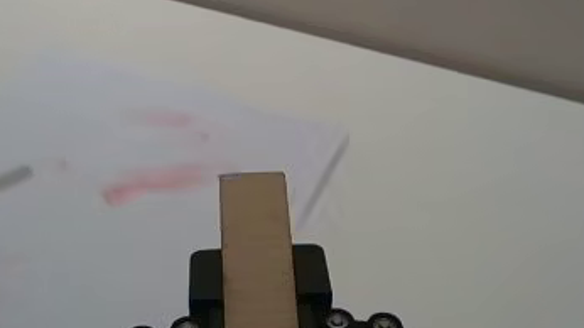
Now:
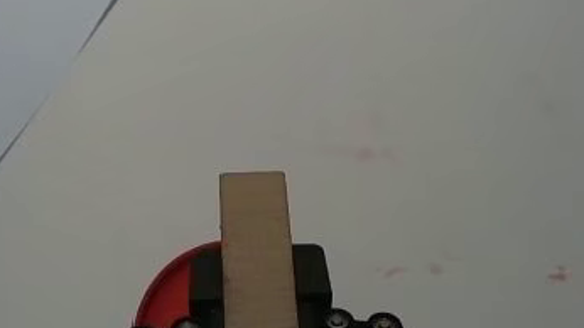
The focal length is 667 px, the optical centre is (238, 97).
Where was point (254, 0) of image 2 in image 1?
[446, 218]
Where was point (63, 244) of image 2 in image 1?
out of view
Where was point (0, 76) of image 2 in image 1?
hidden
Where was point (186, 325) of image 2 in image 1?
on the gripper
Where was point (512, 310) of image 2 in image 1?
out of view
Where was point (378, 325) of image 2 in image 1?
on the gripper
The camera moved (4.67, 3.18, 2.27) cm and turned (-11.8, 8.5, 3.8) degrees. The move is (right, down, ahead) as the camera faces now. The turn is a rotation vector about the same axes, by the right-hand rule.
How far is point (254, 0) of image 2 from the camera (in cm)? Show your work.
Match in image 1: (446, 218)
Lens distortion: small
With the camera's turn undone = (446, 218) rotated by (11.8, -8.5, -3.8) degrees = (342, 67)
Disparity in x = 342 - 254 = 88 px
Pixels from centre = 342 - 238 = 104 px
Depth = (focal length * move right - pixels from centre * move ahead) / disparity = (667 * 4.67 - 104 * 2.27) / 88 = (3114.89 - 236.08) / 88 = 2878.81 / 88 = 32.7 cm
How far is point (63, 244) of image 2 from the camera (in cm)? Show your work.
Match in image 1: out of view, so can't triangulate
Estimated depth: about 23.5 cm
